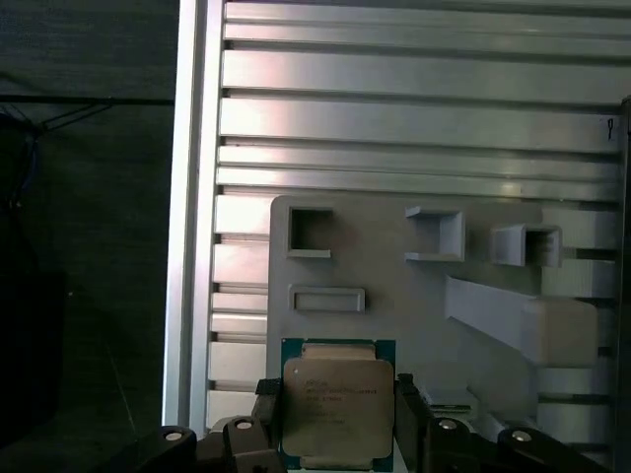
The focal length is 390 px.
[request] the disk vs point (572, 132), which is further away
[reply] Not in the image.
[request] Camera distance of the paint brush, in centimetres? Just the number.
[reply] No paint brush visible.
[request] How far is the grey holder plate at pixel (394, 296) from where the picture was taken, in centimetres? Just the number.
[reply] 31.1
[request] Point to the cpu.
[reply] (337, 406)
